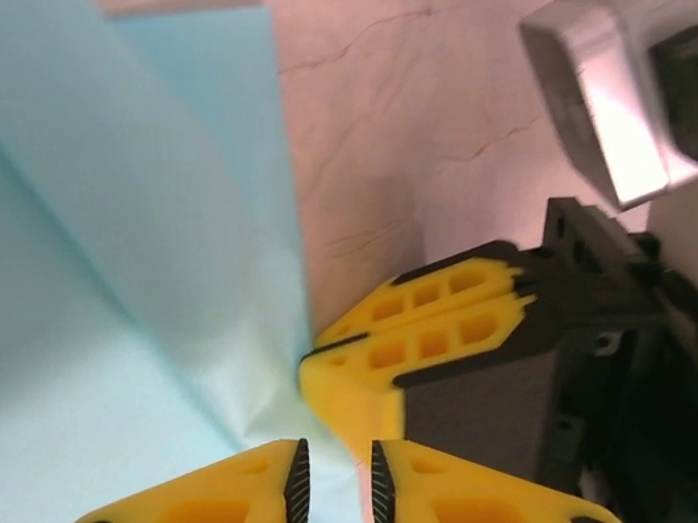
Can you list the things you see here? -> There is a folded light blue sheet of material, a pale veined surface, yellow and black gripper fingers, and a silvery-grey piece at the top right.
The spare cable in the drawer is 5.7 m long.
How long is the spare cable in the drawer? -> The spare cable is 5.7 m long.
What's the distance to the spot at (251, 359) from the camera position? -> 13.3cm
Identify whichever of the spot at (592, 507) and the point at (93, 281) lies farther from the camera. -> the point at (93, 281)
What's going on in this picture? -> A yellow and black gripper is at the edge of a folded light blue sheet lying on a pinkish, marble-like surface, with another pair of yellow fingertips at the bottom of the view.
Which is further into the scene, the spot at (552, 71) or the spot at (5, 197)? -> the spot at (552, 71)
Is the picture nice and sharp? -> No, it is rather soft and blurry, especially across the left side.
